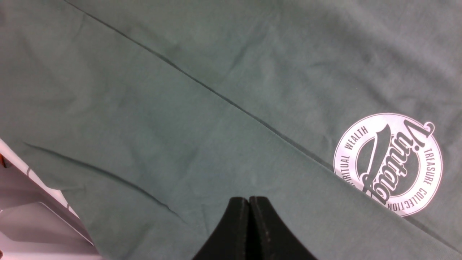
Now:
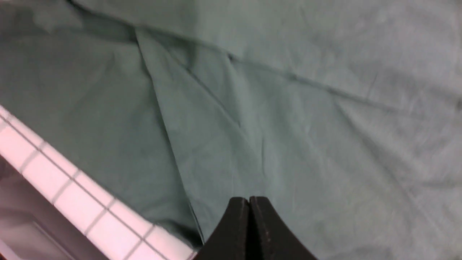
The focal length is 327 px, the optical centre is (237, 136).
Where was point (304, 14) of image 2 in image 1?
out of view
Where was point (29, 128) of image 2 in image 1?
out of view
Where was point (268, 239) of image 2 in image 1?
on the gripper
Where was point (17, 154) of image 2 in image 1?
out of view
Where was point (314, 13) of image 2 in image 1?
out of view
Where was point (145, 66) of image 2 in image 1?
out of view
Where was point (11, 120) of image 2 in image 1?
out of view
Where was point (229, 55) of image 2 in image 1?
out of view
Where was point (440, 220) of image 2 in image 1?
out of view
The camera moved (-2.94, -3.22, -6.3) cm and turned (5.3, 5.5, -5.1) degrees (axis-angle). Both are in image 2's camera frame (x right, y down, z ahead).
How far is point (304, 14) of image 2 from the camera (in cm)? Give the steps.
Match in image 1: out of view, so can't triangulate
Depth ≈ 35.3 cm
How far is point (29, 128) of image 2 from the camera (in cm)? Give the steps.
Match in image 1: out of view, so can't triangulate
Depth ≈ 34.2 cm
